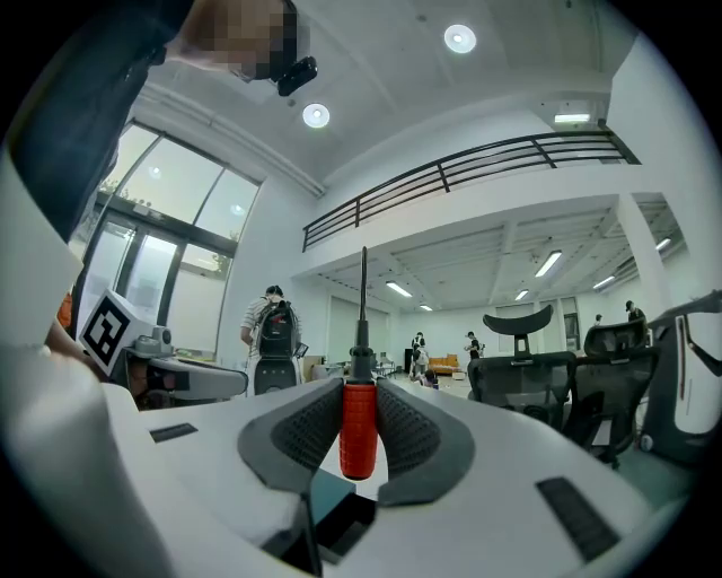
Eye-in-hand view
As seen in the photo, which lies farther from the camera: the screwdriver at (359, 428) or pixel (247, 347)? -> Pixel (247, 347)
Depth reading at pixel (387, 271) in cm? Round it. -> ~349 centimeters
Give the depth of pixel (310, 317) relative to the camera. I need it in cm. Round it. -> ~358 centimeters
From the camera, how far is pixel (302, 219) in cm? Round it. -> ~363 centimeters
Give me the range from the camera to pixel (336, 369). I need it in cm. Round it. -> ~363 centimeters
Is pixel (343, 140) less than 500 centimeters away from where the picture was taken? Return a boolean. -> True
